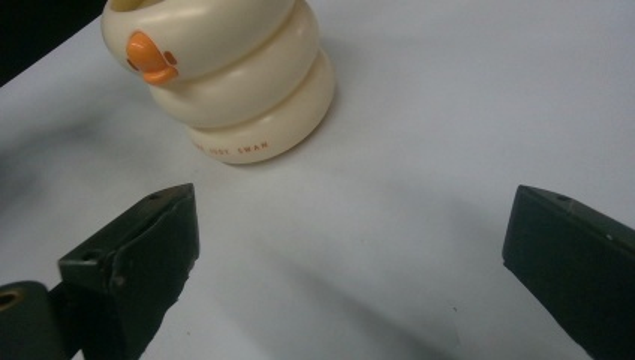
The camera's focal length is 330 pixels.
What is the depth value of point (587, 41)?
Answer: Roughly 17.8 centimetres
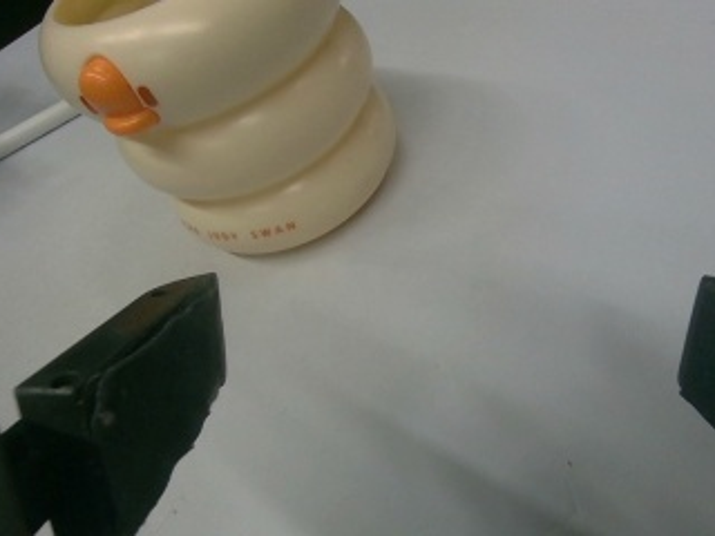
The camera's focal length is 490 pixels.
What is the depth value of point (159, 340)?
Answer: Roughly 7.1 centimetres
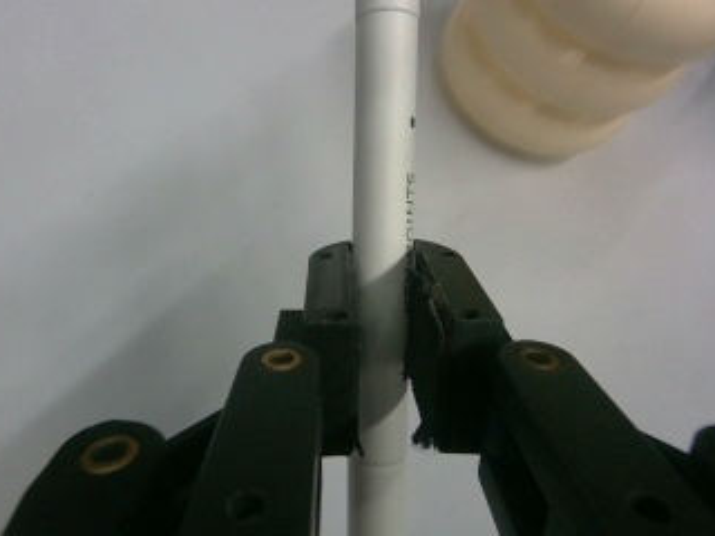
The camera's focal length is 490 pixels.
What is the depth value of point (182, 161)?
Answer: Roughly 21.2 centimetres
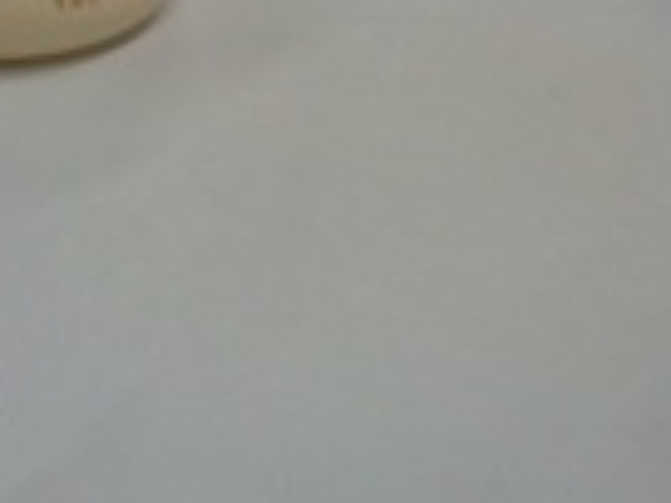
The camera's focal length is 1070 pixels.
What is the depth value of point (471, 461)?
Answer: Roughly 20.5 centimetres
